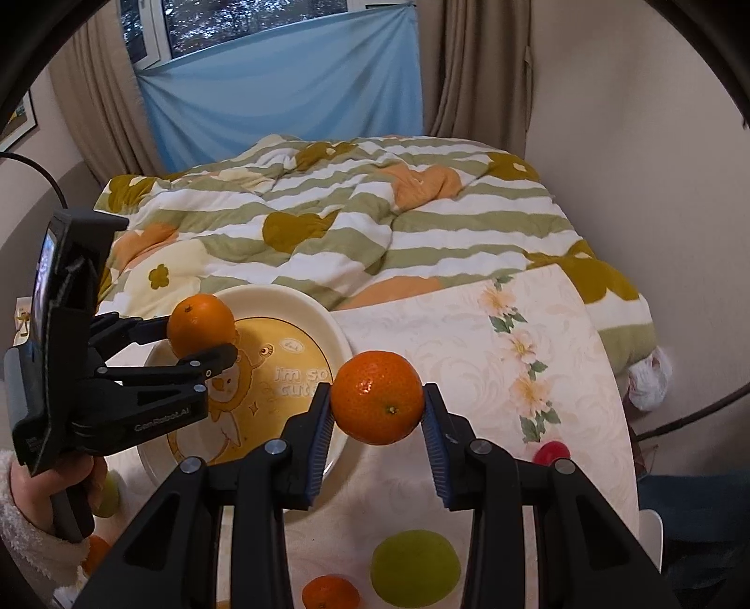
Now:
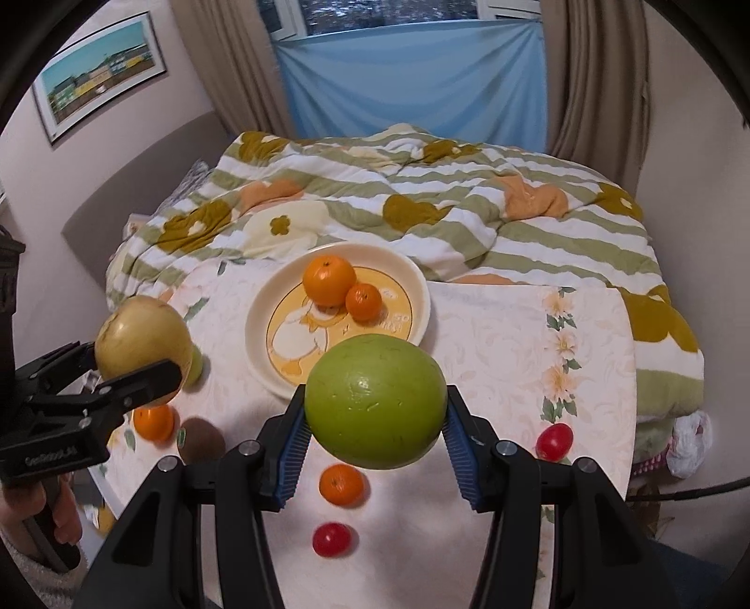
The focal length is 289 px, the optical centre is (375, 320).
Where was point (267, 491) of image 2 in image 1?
on the gripper
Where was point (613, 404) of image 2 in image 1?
[594, 394]
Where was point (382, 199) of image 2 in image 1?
[260, 221]
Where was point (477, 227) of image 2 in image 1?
[369, 228]
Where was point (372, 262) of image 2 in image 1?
[264, 308]
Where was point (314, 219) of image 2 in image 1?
[193, 260]
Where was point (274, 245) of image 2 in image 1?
[158, 301]
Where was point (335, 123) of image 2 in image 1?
[202, 149]
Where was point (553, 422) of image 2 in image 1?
[540, 441]
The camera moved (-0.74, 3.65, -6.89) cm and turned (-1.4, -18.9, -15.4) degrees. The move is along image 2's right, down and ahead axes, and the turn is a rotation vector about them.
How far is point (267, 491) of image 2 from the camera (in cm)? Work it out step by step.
Same point in image 1: it moves with the camera, so can't triangulate
Depth by eye ~ 6.2 cm
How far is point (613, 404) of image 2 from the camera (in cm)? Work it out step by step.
Same point in image 1: (594, 394)
Lens distortion: too large to triangulate
Depth by eye ~ 19.2 cm
